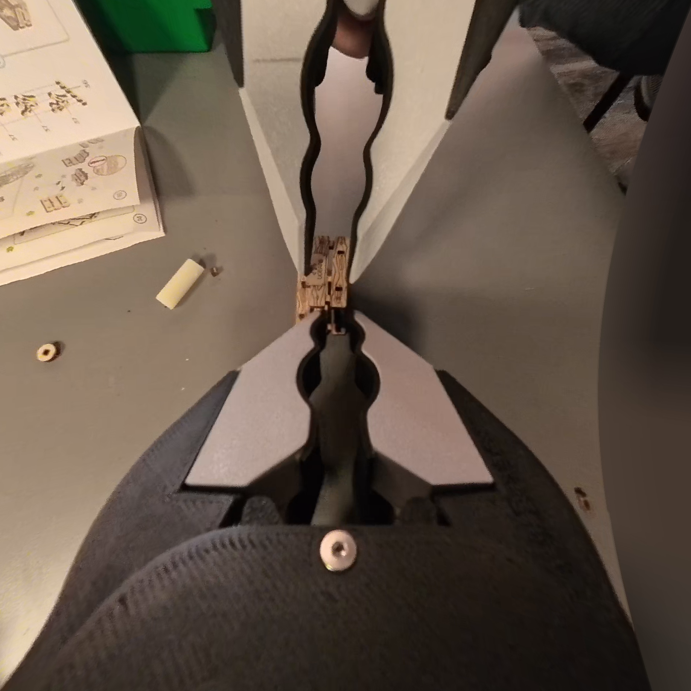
[request] Distance between the grey table seen at (489, 295) and the white cylinder seen at (180, 284) please
Reply in plain English.
[reply] As the crow flies, the grey table seen at (489, 295) to the white cylinder seen at (180, 284) is 16.2cm.
[request] Would the white cylinder seen at (180, 284) be more than 10cm from the camera in this shot? Return a boolean.
[reply] True
[request] Compare the depth of the green box seen at (157, 17) and the open instruction booklet seen at (50, 170); which is closer to the camera? Reply in plain English.
[reply] Measured from the camera, the closer of the green box seen at (157, 17) and the open instruction booklet seen at (50, 170) is the open instruction booklet.
[request] Looking at this photo, what's the depth of the grey table seen at (489, 295)? Reply in plain English.
[reply] The scene depth at the grey table seen at (489, 295) is 16.1cm.
[request] Are the camera and pixel (244, 452) more than 16cm apart? Return a boolean.
[reply] False
